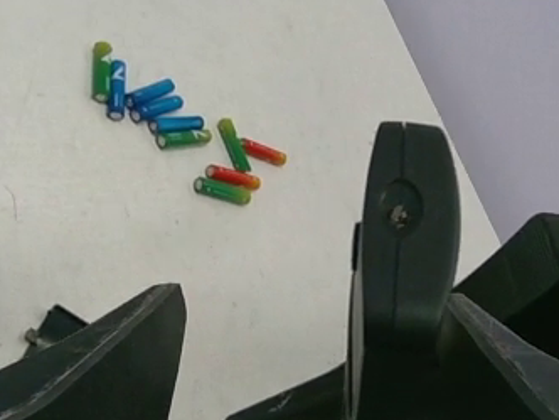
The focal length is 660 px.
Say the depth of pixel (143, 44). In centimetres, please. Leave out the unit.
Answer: 47.9
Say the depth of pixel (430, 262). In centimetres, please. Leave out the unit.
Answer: 11.5
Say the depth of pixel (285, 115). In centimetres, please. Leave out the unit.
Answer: 56.5
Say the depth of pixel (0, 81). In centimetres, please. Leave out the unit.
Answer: 38.3
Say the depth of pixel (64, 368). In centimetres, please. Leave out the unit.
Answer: 9.9
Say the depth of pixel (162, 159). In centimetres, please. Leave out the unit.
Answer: 44.4
